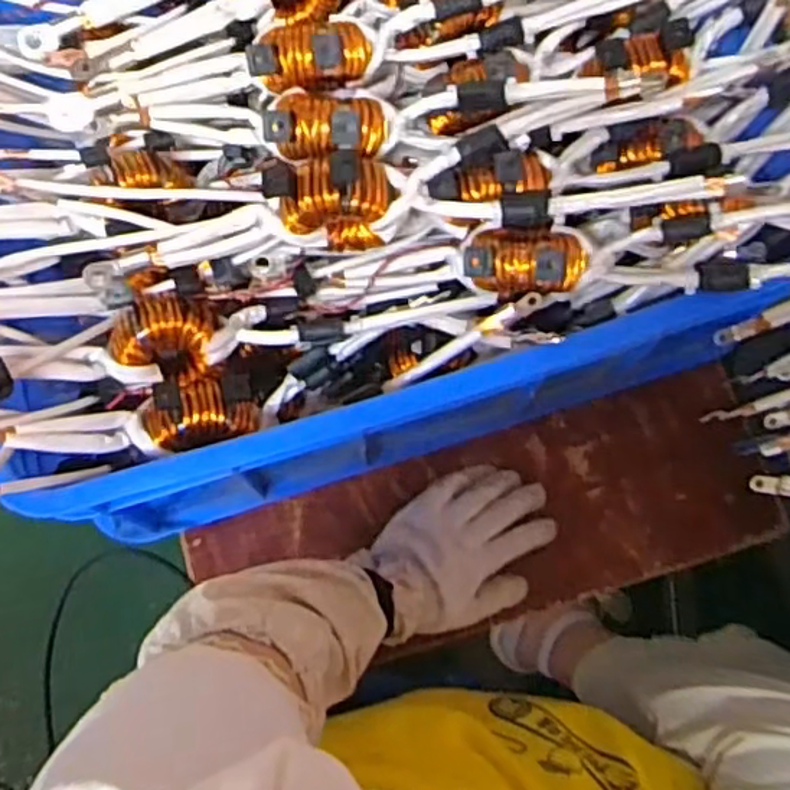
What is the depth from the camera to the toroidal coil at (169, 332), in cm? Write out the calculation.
Edges: (111, 329), (217, 329)
True size across the view ≈ 7.5 cm
Size in pixels = 217 - 111 = 106 px
Focal length ≈ 810 px
Depth = focal length × true size / size in pixels = 810 × 7.5 / 106 = 57.3 cm
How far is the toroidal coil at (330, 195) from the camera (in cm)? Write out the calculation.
Edges: (263, 195), (399, 195)
True size across the view ≈ 8.9 cm
Size in pixels = 399 - 263 = 136 px
Depth = focal length × true size / size in pixels = 810 × 8.9 / 136 = 53.0 cm
